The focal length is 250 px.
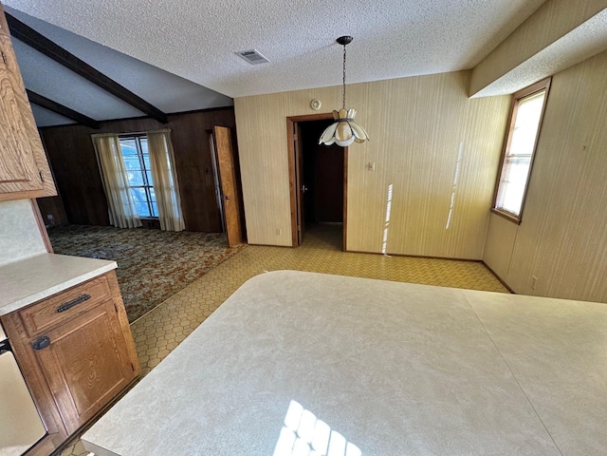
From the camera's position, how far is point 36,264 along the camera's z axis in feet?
4.91

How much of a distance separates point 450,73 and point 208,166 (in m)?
4.16

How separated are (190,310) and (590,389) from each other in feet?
8.89

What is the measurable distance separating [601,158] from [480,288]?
5.13 ft

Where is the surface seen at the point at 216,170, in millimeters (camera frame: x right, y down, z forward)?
(-1691, -1118, 4949)

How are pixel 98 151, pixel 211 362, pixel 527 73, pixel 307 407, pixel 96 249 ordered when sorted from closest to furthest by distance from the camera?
pixel 307 407 < pixel 211 362 < pixel 527 73 < pixel 96 249 < pixel 98 151

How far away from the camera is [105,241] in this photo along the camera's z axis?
4.83 meters

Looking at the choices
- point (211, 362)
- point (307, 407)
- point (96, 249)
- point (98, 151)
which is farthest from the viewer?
point (98, 151)

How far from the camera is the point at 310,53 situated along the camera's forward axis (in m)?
2.41

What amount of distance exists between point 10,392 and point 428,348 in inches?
68.4

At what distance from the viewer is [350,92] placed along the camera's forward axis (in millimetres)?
3365

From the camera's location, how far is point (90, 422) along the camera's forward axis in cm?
147

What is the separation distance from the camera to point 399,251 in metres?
3.75

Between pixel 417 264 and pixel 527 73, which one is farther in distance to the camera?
pixel 417 264

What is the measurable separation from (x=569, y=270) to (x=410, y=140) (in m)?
2.10

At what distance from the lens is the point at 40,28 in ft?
9.26

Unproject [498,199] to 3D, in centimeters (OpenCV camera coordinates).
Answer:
(244, -35, 319)

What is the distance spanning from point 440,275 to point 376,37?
263 cm

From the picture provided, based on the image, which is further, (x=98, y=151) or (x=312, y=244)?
(x=98, y=151)

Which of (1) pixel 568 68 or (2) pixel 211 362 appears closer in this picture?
(2) pixel 211 362

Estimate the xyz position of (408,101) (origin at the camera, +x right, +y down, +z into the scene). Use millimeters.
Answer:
(1325, -1601, 3211)

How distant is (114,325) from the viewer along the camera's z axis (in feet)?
5.03

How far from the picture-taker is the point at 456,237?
11.4 ft
